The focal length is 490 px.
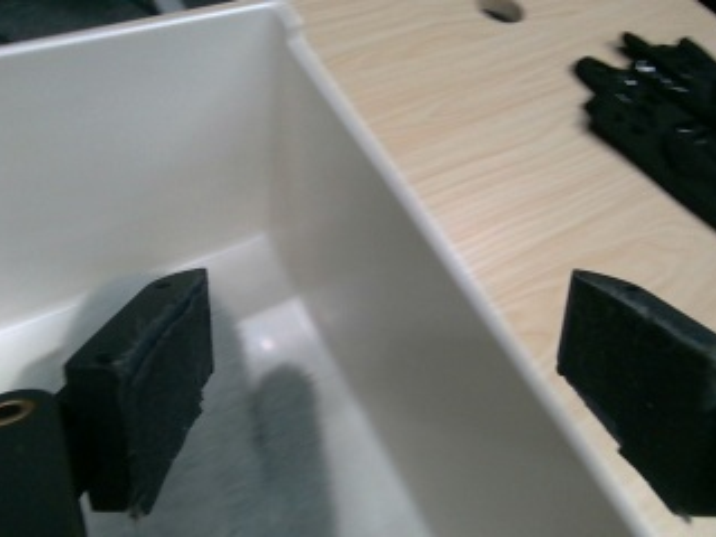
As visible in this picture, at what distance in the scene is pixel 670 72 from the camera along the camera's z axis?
44.6 centimetres

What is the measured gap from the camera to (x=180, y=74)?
0.180 m

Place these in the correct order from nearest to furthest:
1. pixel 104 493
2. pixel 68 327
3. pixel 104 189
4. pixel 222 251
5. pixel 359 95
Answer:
pixel 104 493, pixel 104 189, pixel 68 327, pixel 222 251, pixel 359 95

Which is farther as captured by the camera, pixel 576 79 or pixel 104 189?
pixel 576 79

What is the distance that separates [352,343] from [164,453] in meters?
0.170

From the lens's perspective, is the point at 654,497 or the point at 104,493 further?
the point at 654,497

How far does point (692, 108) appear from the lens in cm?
43.2

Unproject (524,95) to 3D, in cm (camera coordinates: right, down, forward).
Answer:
(14.1, -14.7, 41.4)

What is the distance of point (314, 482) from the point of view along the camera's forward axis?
0.237 meters

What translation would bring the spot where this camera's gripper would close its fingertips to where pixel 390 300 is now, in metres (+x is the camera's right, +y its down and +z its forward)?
(0.006, 0.005, 0.082)

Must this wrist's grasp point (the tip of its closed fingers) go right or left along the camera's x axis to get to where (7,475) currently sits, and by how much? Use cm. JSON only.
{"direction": "left", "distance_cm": 4.3}

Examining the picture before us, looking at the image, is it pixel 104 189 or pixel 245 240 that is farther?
pixel 245 240

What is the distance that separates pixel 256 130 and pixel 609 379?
0.606 feet

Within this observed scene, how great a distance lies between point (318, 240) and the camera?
0.235m

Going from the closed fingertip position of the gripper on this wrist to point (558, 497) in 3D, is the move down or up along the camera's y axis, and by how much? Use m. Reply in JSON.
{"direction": "down", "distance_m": 0.062}

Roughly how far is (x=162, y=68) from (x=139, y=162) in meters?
0.046

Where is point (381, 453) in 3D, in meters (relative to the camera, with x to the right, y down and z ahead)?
(0.012, 0.095, 0.249)

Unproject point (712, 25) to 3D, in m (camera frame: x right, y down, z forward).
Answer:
(0.378, -0.259, 0.525)

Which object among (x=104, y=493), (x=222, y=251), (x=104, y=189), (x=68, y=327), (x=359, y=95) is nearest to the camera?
(x=104, y=493)

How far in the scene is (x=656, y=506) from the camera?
263mm

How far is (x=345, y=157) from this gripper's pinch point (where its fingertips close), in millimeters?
86

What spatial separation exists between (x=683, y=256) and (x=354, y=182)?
293mm

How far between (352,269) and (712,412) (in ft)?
0.518

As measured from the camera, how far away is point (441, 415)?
19.2 cm

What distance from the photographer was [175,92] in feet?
0.611

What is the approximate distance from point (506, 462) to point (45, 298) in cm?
22.8

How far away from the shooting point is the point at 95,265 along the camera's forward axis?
24.1 centimetres
